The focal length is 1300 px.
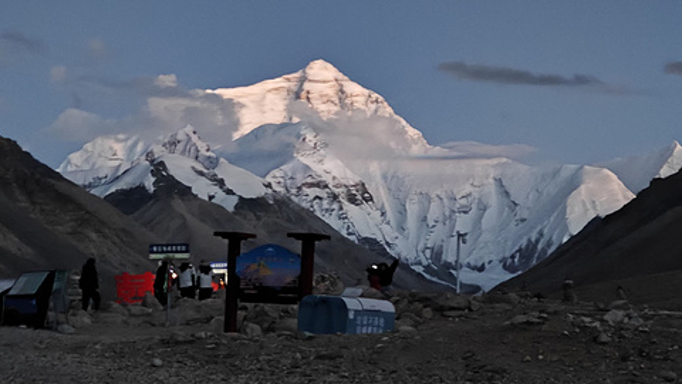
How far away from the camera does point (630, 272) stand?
80139mm

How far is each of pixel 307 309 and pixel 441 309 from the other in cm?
390

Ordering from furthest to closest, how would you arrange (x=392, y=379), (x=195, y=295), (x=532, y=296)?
1. (x=195, y=295)
2. (x=532, y=296)
3. (x=392, y=379)

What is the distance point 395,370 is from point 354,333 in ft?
13.1

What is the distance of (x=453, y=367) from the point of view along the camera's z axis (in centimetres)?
1807

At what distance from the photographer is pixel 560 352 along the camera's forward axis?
60.3ft

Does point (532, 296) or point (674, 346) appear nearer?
point (674, 346)

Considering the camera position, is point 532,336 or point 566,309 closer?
point 532,336

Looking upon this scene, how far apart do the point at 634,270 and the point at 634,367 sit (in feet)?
212

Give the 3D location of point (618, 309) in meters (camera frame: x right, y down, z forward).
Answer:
(5.06, 2.14, 23.84)

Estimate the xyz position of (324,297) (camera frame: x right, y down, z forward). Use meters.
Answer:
(-0.28, 1.83, 22.49)

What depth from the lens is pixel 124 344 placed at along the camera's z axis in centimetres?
2193

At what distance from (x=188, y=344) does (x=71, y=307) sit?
14.4m

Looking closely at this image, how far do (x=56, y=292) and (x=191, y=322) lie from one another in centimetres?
410

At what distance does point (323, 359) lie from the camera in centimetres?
1925

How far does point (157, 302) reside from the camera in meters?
38.3

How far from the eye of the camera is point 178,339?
850 inches

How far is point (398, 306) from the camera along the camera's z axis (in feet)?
88.7

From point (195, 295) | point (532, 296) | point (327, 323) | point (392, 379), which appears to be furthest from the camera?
point (195, 295)

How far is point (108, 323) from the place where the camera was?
30960 mm

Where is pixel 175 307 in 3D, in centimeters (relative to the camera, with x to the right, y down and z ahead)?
(-443, 310, 3477)

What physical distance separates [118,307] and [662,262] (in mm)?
51705

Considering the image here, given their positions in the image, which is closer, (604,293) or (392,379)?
(392,379)
